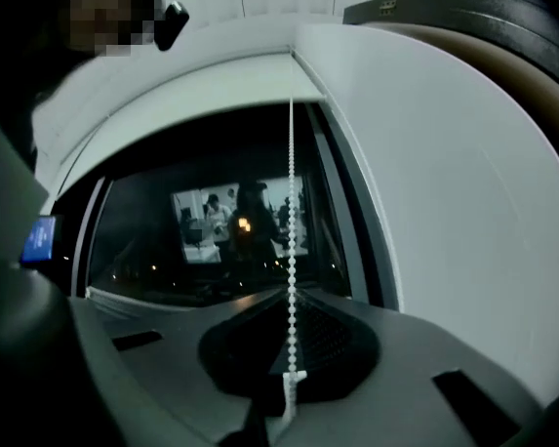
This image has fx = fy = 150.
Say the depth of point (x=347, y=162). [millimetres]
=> It's roughly 285 millimetres from the lens.
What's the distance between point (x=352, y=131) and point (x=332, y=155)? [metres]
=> Straight line: 0.076 metres.
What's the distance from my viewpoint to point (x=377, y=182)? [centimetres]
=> Estimated at 23.0 centimetres.
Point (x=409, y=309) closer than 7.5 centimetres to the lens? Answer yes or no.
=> no
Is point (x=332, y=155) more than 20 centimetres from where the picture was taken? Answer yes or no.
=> yes
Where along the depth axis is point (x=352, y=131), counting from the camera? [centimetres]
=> Close to 28.2 centimetres.
